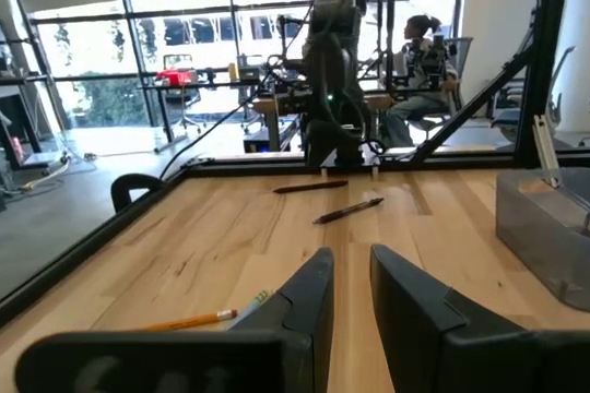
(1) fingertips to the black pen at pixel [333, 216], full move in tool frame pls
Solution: 1.4 cm right / 15.9 cm down / 42.0 cm forward
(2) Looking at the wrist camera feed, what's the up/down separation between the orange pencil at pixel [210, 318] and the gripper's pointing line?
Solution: 17.7 cm down
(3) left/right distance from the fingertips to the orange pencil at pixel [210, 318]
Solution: 11.8 cm left
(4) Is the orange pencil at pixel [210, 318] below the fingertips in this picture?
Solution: Yes
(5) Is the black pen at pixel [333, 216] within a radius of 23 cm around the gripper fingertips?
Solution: No
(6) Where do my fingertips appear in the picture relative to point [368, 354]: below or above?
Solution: Above
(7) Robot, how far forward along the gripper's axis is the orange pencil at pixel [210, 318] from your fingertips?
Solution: 19.6 cm
